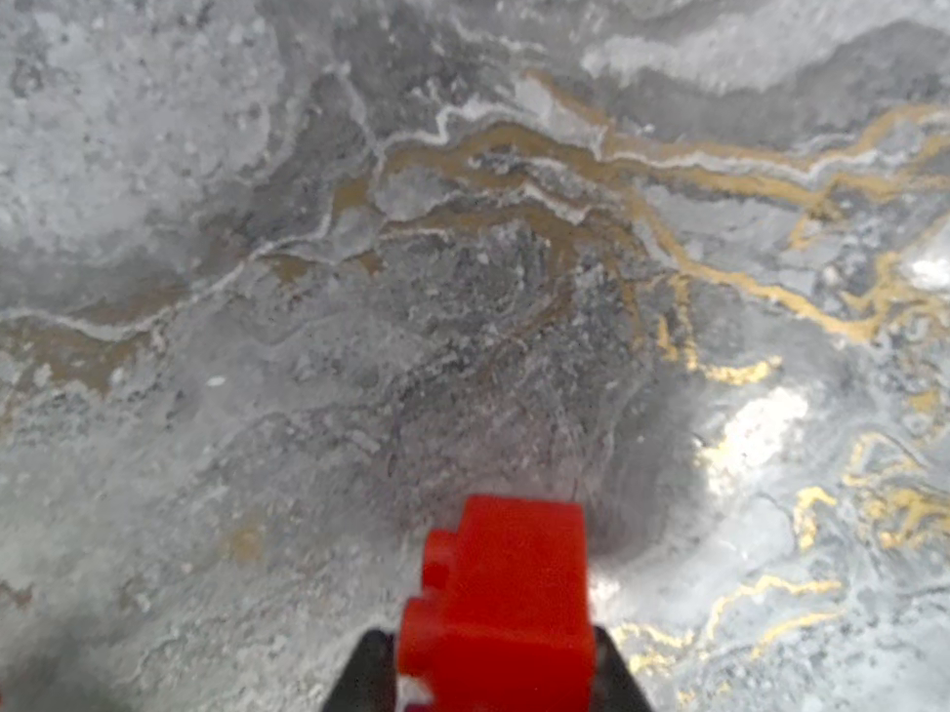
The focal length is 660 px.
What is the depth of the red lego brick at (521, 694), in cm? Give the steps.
Physical size ≈ 1.8 cm
Edges: (431, 693), (588, 695)
Size in the image = sqrt((588 - 431)^2 + (695 - 693)^2) = 157 px
Depth = focal length * physical size / size in the image = 660 * 1.8 / 157 = 7.6 cm
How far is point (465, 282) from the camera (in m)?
0.103
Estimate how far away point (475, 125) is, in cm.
9.8
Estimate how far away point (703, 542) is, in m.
0.107
